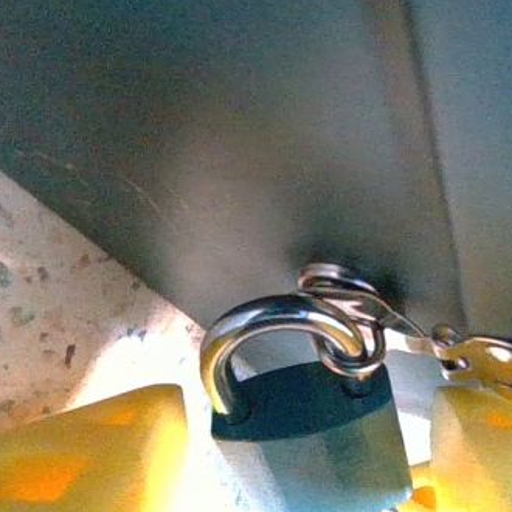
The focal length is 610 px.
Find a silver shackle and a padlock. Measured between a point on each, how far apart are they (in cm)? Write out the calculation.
Silver shackle: pixel (307, 314), depth ~ 7.5 cm
Padlock: pixel (307, 435), depth ~ 7.8 cm
Difference across the image ~ 1.7 cm
Depth difference = 7.8 - 7.5 = 0.3 cm
Straight-line distance = sqrt(difference across the image**2 + depth difference**2) = sqrt(1.7**2 + 0.3**2) = 1.7 cm
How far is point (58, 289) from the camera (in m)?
0.09
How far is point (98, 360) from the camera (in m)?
0.10
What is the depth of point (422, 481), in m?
0.11
